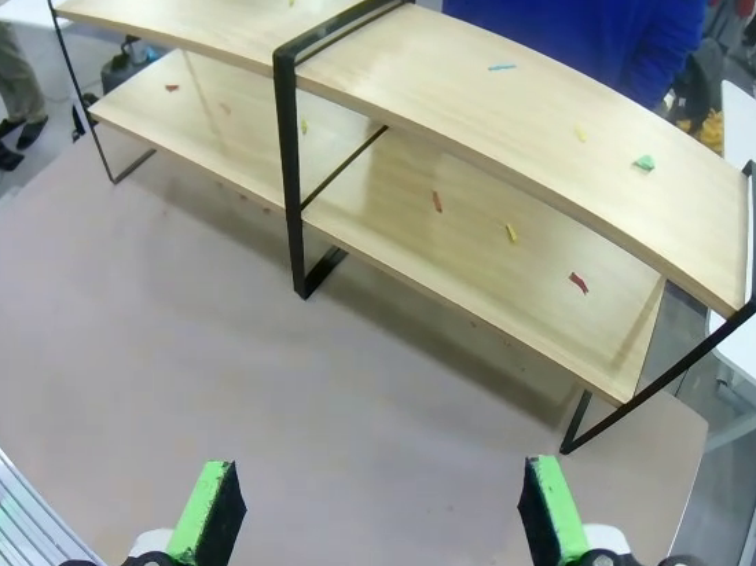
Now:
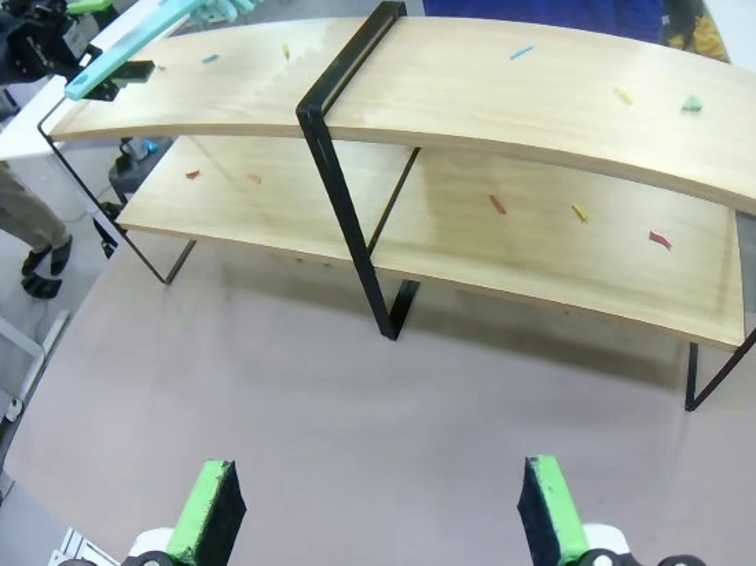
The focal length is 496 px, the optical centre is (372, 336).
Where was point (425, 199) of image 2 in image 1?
[371, 175]
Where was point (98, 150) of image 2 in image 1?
[99, 42]
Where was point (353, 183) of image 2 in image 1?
[311, 139]
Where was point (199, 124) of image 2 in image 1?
[189, 40]
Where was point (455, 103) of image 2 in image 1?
[419, 91]
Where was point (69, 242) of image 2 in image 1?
[44, 121]
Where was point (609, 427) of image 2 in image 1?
[479, 442]
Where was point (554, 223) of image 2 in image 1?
[484, 235]
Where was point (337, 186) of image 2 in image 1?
[289, 134]
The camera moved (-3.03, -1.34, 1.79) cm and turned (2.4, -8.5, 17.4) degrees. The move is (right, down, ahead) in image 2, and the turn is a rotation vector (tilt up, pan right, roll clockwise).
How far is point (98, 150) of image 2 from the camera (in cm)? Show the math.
Same point in image 1: (99, 42)
Lens distortion: too large to triangulate
Depth by eye ~ 260.2 cm
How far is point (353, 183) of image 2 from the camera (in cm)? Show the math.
Same point in image 1: (311, 139)
Lens distortion: too large to triangulate
Depth by eye ~ 58.4 cm
